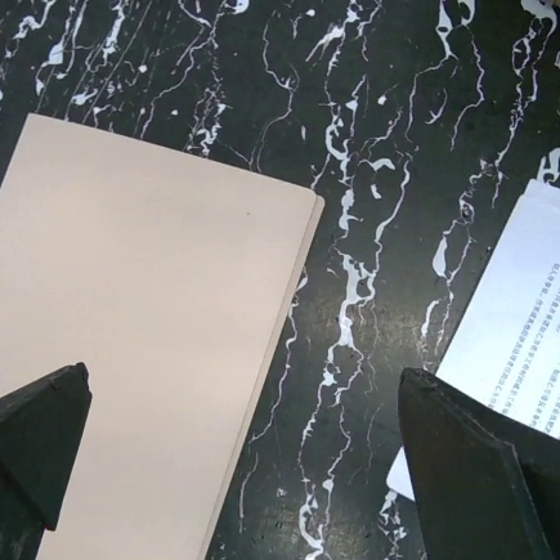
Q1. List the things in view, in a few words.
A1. beige folder, white printed item, dark marbled surface, black gripper fingers

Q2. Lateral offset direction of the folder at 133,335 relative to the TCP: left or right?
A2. left

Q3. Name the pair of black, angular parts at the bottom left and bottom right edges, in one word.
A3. gripper

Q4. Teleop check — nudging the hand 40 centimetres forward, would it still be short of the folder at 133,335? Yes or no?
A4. no

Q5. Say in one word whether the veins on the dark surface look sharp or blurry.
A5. sharp

